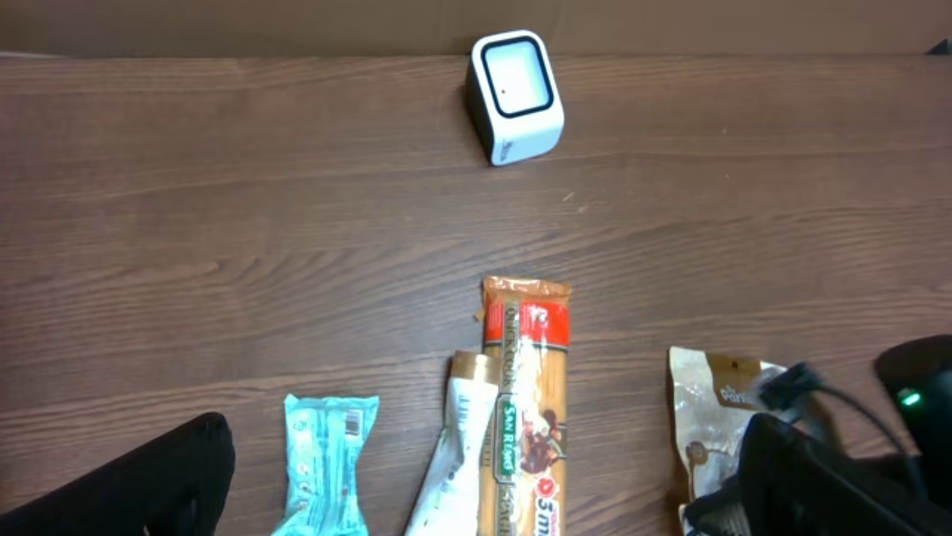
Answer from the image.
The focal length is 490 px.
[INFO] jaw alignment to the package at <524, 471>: 0.043 m to the right, 0.293 m down.
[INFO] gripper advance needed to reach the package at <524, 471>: 0.249 m.
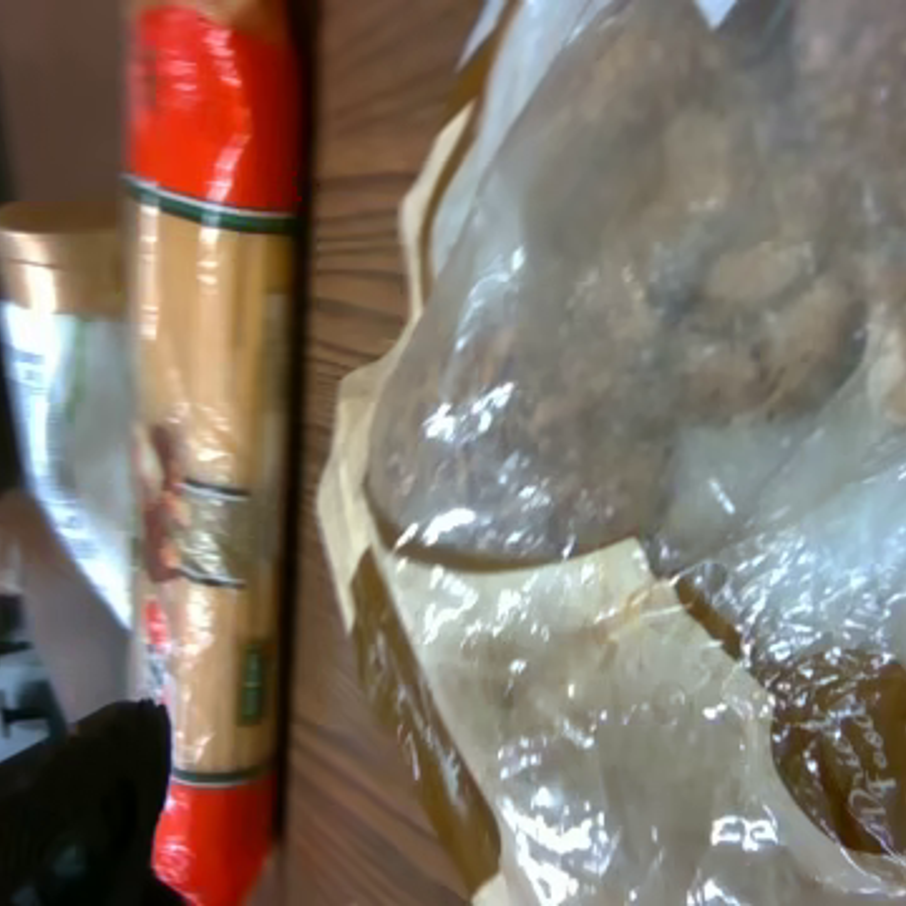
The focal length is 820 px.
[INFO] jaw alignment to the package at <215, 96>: 0.081 m to the left, 0.067 m up.
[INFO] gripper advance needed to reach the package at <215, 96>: 0.137 m.
